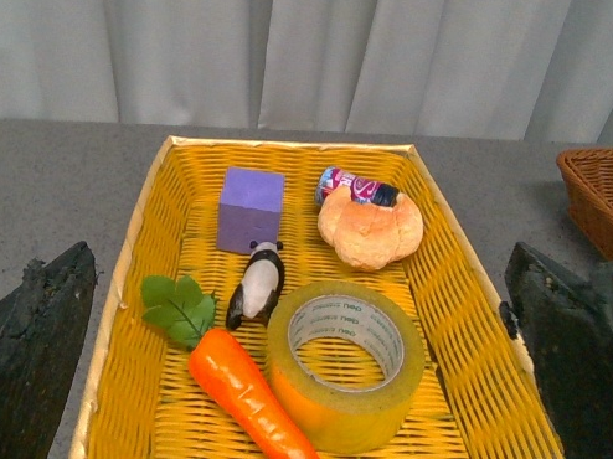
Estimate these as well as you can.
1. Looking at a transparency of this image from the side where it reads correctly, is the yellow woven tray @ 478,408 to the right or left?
Right
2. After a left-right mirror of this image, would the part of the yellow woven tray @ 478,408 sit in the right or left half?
Left
